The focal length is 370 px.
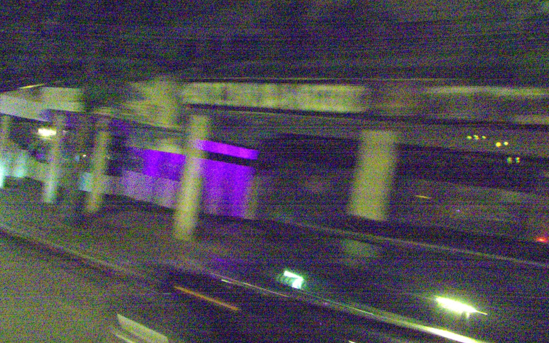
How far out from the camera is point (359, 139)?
26.4ft

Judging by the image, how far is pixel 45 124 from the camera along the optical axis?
15.4m

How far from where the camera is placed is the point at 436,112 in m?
5.21

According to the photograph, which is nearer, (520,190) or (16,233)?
(520,190)

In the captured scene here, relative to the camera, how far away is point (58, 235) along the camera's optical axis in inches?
280

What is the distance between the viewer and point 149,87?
33.6ft

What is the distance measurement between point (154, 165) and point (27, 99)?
15.8 feet

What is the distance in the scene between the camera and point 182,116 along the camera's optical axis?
9600 millimetres

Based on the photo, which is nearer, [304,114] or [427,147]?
[304,114]

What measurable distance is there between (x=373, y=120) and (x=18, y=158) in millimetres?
19577

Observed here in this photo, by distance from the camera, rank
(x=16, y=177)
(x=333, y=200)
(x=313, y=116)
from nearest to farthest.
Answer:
(x=313, y=116) → (x=333, y=200) → (x=16, y=177)

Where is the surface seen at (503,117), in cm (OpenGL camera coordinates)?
(299, 67, -478)

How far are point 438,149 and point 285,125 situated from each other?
3505mm

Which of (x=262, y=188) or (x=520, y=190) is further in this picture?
(x=262, y=188)

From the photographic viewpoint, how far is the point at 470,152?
6.89 meters

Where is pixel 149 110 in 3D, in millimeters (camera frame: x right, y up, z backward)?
(-3461, 1631, -10294)

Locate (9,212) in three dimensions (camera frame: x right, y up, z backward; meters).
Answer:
(-6.39, -0.95, -8.85)

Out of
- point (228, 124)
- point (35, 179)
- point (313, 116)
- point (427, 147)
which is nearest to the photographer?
point (313, 116)

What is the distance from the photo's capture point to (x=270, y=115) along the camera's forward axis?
7037 millimetres

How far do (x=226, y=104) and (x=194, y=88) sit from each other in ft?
2.99

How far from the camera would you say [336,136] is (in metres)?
8.27

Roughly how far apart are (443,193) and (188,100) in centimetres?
551

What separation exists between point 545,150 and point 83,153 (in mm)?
9061
